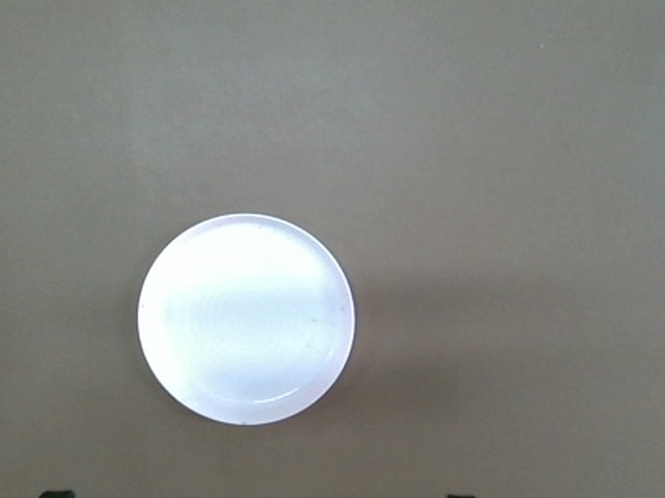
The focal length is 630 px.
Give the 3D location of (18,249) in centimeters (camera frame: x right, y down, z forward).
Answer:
(-27.3, 0.0, 53.4)

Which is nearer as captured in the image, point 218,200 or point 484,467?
point 218,200

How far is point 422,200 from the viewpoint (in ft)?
1.805

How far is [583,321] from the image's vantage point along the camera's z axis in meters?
0.570

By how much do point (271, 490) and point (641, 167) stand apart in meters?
0.439

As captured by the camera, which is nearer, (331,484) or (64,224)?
(64,224)

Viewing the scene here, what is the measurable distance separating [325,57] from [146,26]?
15.0 cm

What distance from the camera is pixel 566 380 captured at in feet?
1.887

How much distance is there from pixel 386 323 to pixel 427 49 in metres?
0.237

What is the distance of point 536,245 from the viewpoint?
22.06 inches

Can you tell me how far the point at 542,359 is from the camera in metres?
0.572

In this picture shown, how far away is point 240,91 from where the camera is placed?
532mm

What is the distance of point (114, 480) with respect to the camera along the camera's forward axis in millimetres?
560

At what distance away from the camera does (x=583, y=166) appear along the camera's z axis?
21.88 inches

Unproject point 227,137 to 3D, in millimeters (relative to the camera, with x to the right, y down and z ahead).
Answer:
(-89, -94, 535)

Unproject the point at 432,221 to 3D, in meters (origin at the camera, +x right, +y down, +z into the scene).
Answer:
(0.086, -0.023, 0.553)

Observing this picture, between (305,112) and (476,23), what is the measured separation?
0.160 meters

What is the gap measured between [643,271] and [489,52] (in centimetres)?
23.8

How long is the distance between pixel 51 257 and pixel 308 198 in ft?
0.754

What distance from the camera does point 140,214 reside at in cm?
53.7
